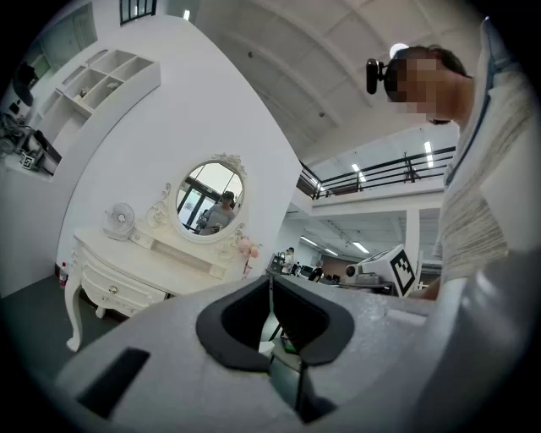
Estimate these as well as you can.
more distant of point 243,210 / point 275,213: point 275,213
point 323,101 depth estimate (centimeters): 310.0
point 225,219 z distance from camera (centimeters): 93.7
